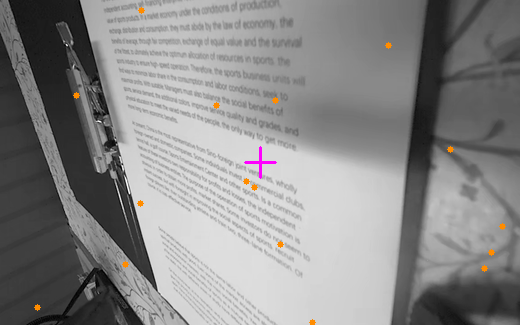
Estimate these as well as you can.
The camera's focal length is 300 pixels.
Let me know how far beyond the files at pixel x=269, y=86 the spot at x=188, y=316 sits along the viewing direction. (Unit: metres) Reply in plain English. The spot at x=188, y=316 is farther by 0.154 meters.
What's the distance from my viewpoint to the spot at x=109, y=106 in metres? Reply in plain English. It's roughly 0.224 meters from the lens.
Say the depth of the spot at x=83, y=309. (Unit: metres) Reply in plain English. Around 0.087 meters.
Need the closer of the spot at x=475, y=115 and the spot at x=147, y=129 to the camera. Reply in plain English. The spot at x=475, y=115 sits closer.
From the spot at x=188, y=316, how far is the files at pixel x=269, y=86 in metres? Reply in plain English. 0.219 meters
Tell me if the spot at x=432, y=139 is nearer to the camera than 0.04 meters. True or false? false
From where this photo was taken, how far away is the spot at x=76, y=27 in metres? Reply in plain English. Somewhere near 0.223 meters.
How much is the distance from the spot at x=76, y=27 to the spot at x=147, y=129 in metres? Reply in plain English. Close to 0.103 meters.
